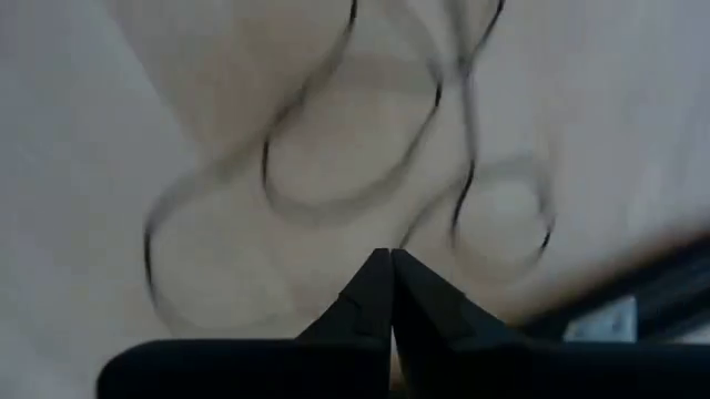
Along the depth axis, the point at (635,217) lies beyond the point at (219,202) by 2.3 in.
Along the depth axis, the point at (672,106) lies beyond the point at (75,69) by 2.4 in.
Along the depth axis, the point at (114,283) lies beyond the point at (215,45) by 1.4 in.
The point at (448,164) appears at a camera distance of 7.6 in.
